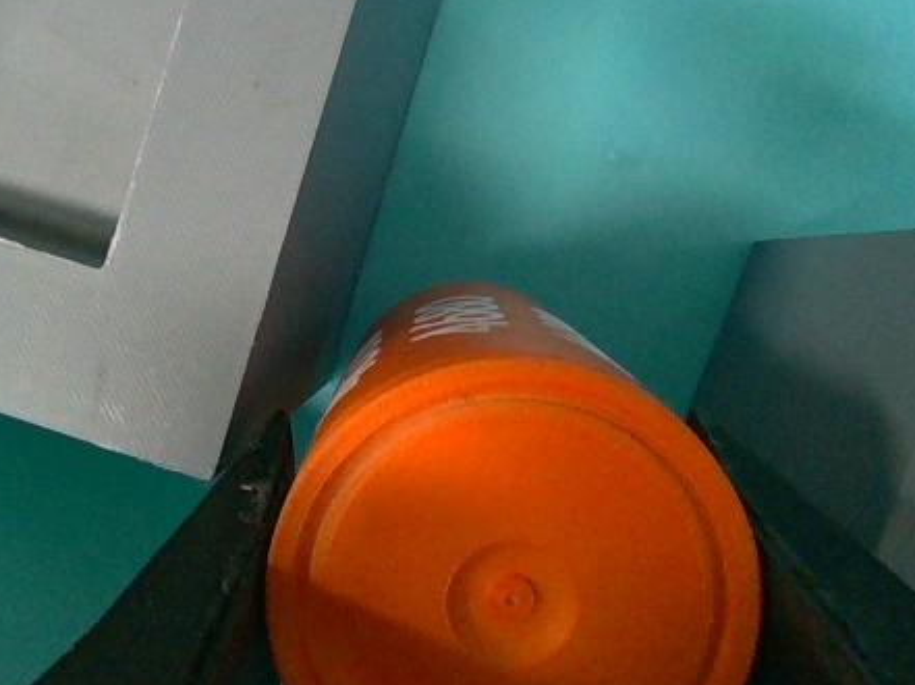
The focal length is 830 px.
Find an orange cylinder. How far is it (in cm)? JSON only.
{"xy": [515, 553], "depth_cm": 7.5}
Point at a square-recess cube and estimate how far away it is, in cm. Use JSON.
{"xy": [88, 11], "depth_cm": 10.7}
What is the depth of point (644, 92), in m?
0.168
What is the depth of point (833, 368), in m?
0.112
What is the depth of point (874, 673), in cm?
6.2
